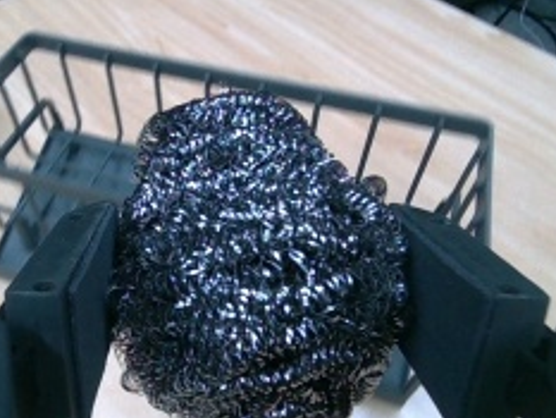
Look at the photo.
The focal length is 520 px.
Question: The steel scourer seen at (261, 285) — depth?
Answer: Around 3 in

